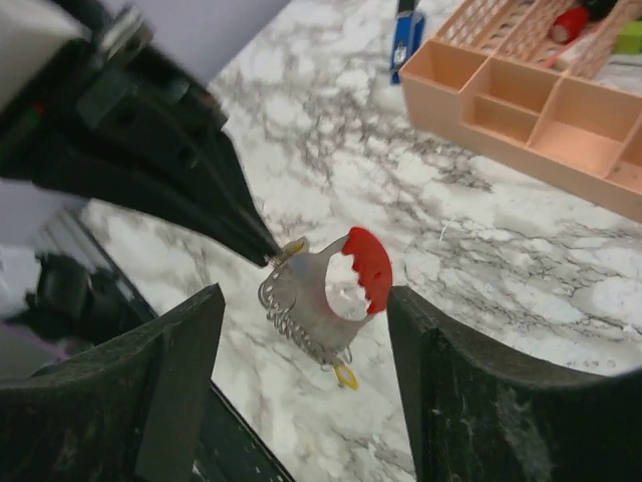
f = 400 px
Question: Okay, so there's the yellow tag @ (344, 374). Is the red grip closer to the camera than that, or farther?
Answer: closer

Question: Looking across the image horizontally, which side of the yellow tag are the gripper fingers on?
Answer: left

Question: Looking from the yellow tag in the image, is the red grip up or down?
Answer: up

